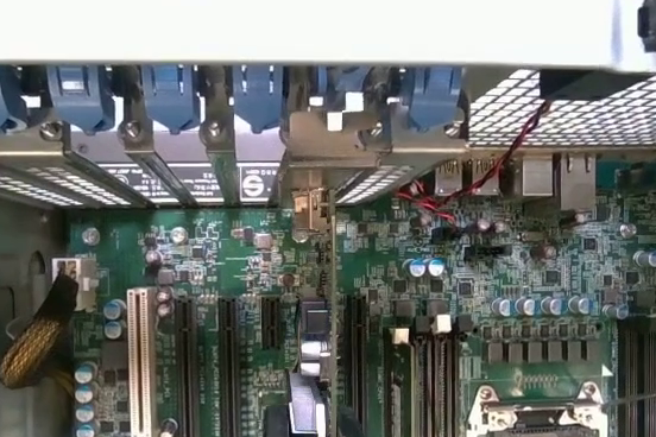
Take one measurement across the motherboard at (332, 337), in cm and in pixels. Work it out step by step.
Physical size ≈ 27.4 cm
Edge pixels: (74, 337), (619, 337)
Size in the image = 619 - 74 = 545 px
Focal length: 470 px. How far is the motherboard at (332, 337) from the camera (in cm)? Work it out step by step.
Distance from the camera = focal length * physical size / size in the image = 470 * 27.4 / 545 = 23.6 cm
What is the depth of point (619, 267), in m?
0.24
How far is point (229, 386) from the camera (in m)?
0.23
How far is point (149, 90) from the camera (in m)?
0.10
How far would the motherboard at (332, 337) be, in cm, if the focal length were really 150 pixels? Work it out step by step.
Distance from the camera = focal length * physical size / size in the image = 150 * 27.4 / 545 = 7.5 cm
